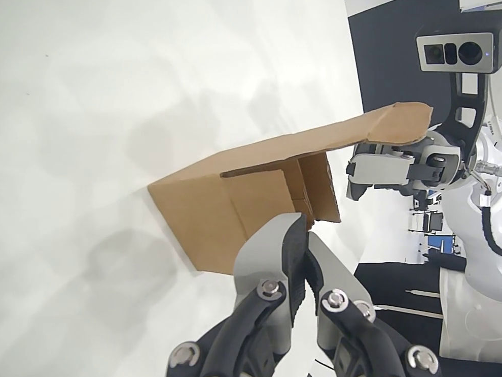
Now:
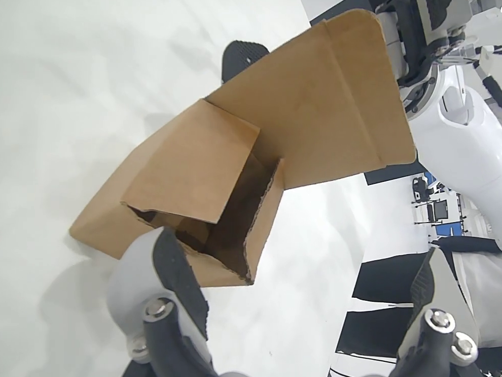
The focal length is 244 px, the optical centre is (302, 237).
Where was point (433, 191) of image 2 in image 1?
[432, 202]
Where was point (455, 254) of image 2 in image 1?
[442, 269]
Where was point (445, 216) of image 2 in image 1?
[439, 229]
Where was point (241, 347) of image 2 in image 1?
hidden
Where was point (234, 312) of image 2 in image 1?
hidden
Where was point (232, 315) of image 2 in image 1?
hidden
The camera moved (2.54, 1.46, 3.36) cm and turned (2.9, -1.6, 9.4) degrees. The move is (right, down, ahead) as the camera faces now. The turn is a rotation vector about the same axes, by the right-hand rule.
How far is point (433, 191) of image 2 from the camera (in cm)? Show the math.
Same point in image 1: (432, 202)
Lens distortion: small
Corrected for the turn = (432, 202) rotated by (-2.9, 1.6, -9.4) degrees = (433, 193)
Shift in y = 193 − 191 = 2 px, too small to triangulate
Depth by eye ≈ 576.6 cm
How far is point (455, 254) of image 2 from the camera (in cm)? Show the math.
Same point in image 1: (442, 269)
Lens distortion: small
Corrected for the turn = (442, 269) rotated by (-2.9, 1.6, -9.4) degrees = (456, 258)
Shift in y = 258 − 254 = 4 px, too small to triangulate
Depth by eye ≈ 75.8 cm
